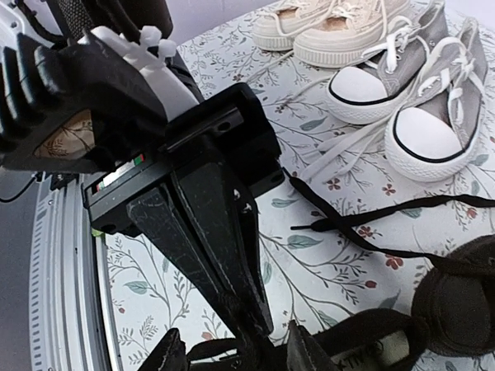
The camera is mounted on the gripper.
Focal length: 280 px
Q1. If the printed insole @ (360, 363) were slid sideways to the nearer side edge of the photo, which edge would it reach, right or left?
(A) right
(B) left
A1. A

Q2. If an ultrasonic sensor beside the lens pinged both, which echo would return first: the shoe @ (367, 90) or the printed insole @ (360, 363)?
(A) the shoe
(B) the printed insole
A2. B

